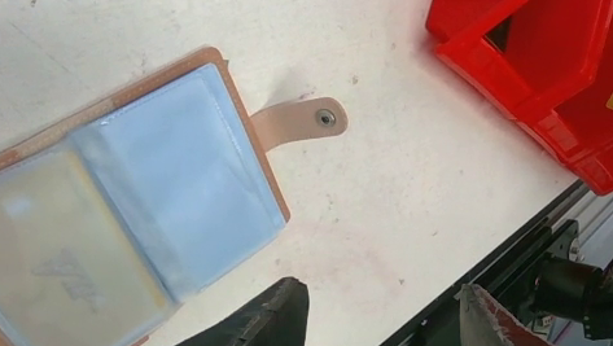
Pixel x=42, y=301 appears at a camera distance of 9.7 inches.
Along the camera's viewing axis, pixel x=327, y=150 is 13.8 inches out.
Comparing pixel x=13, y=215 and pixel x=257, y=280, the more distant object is pixel x=257, y=280.
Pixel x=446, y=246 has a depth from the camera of 17.8 inches.
